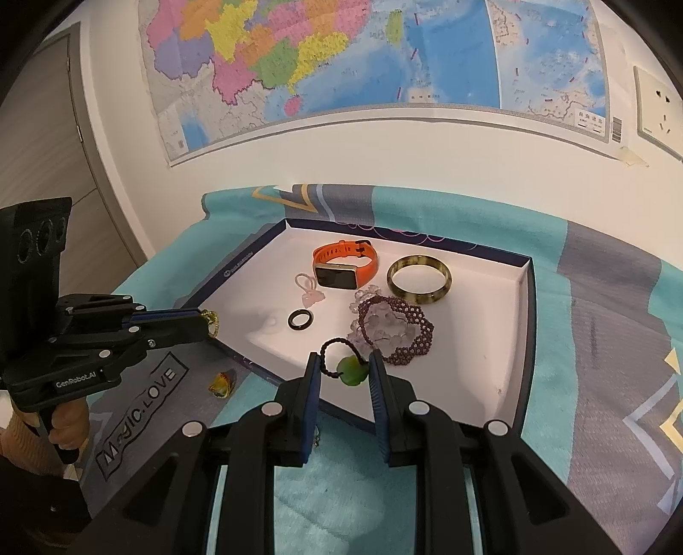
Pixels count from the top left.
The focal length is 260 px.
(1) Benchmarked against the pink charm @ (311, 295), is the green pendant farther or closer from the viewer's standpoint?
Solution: closer
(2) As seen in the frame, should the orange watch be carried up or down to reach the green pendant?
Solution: down
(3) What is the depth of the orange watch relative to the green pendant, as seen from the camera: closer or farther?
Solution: farther
